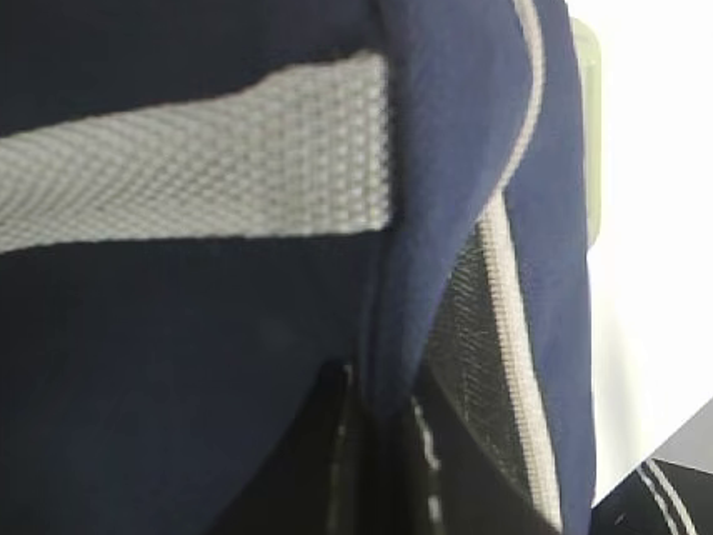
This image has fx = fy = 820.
From the viewpoint of this photo, the point at (235,154) is 9.0 cm away.
From the viewpoint of this photo, the point at (57,452) is 13.9 cm away.
From the viewpoint of this photo, the point at (430,449) is 9.2 cm away.
From the viewpoint of this photo, the point at (119,360) is 13.6 cm away.
From the viewpoint of this photo, the point at (135,465) is 13.7 cm away.
From the viewpoint of this photo, the point at (307,485) is 8.6 cm away.
The straight-line distance between the point at (487,525) and the point at (430,449) is 1.5 cm.
The segment joining the point at (119,360) and the point at (57,452) has a length of 1.9 cm.
